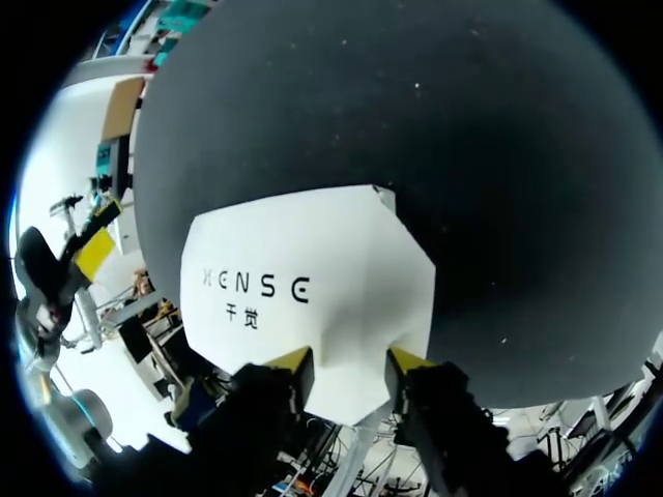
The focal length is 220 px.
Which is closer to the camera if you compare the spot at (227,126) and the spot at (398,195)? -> spot at (398,195)
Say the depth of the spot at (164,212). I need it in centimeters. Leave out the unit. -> 30.1
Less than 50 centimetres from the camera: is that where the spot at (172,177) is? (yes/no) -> yes
